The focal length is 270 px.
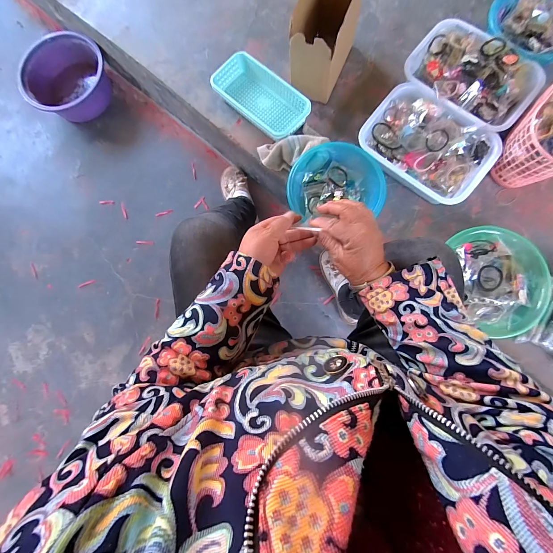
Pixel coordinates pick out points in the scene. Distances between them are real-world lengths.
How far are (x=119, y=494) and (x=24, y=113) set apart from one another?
4.576 ft

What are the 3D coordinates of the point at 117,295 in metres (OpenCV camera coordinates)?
(-0.518, 0.060, 0.885)

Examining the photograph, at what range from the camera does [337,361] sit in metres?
0.25

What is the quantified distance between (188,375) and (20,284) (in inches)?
38.29

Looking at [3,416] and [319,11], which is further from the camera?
[3,416]

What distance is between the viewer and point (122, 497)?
6.15 inches

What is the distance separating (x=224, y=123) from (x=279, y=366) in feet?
2.37

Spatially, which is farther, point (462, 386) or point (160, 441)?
point (462, 386)

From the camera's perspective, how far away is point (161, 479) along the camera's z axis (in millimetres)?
176

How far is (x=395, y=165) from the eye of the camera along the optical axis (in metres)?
0.66

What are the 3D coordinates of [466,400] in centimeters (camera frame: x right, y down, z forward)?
(20.3, 13.3, 29.1)

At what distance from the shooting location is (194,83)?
0.78m

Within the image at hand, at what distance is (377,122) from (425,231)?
0.966ft

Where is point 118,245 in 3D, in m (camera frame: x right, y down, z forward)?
(-0.534, -0.103, 0.916)

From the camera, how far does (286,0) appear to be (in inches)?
30.67

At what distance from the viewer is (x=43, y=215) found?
0.95 meters

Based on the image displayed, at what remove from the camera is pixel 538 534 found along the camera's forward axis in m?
0.12

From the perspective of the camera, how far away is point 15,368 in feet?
2.93

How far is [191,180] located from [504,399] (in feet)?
3.13

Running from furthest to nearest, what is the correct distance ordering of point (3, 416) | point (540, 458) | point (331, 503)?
1. point (3, 416)
2. point (540, 458)
3. point (331, 503)

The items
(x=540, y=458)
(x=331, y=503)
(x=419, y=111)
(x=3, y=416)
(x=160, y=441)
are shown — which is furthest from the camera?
(x=3, y=416)

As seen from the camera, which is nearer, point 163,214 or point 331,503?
point 331,503

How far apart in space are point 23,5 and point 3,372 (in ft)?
4.53
